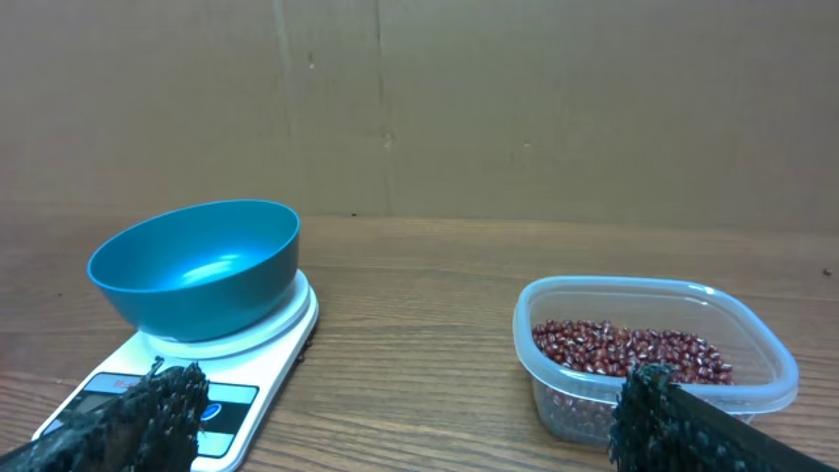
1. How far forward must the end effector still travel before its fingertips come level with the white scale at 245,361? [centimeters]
20
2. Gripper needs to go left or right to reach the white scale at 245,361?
left
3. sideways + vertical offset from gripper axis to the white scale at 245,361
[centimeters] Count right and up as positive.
[-14, -16]
